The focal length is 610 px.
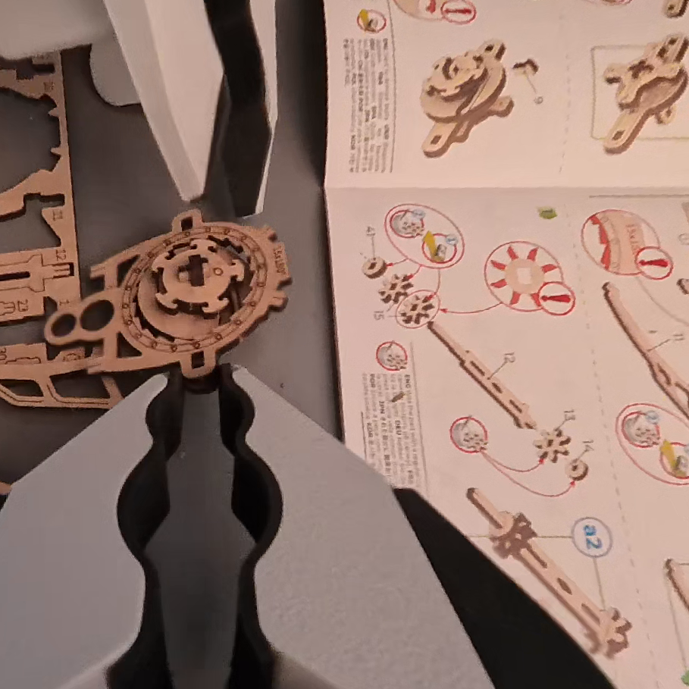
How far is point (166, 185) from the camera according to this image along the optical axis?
0.19 meters

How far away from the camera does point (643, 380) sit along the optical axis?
0.19 metres

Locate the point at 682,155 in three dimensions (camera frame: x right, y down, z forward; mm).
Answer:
(96, -53, 220)

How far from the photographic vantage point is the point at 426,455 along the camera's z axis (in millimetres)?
167

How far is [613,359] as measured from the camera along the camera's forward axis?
19.1 cm

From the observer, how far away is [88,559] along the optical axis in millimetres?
74

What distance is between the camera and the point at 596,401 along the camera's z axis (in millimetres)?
184

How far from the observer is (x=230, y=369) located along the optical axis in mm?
136

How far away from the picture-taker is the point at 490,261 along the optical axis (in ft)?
0.64

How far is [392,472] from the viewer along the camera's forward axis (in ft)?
0.53
